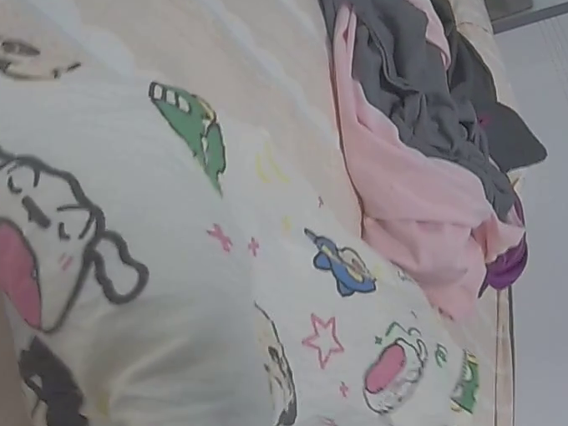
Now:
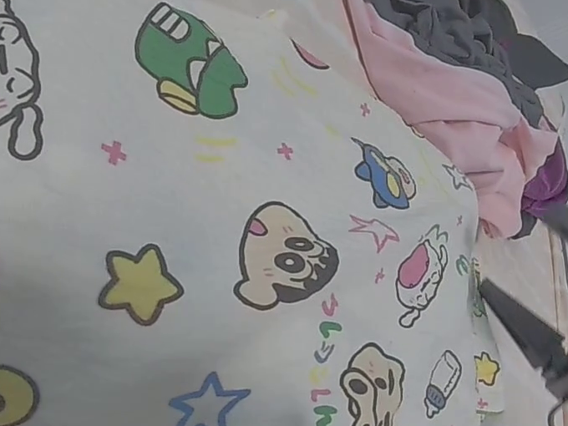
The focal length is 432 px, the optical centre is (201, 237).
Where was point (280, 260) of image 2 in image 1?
moved
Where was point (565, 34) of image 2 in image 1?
[537, 82]
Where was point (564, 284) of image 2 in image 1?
[507, 333]
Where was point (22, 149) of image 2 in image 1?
moved
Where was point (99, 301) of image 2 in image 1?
moved
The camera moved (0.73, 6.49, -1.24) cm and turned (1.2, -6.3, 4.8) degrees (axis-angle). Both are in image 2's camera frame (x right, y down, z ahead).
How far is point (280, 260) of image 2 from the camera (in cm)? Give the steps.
In image 1: it moved, so can't triangulate
Depth by eye ≈ 14.1 cm
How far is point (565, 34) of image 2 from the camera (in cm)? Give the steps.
In image 1: (537, 82)
Lens distortion: too large to triangulate
Depth by eye ≈ 87.9 cm
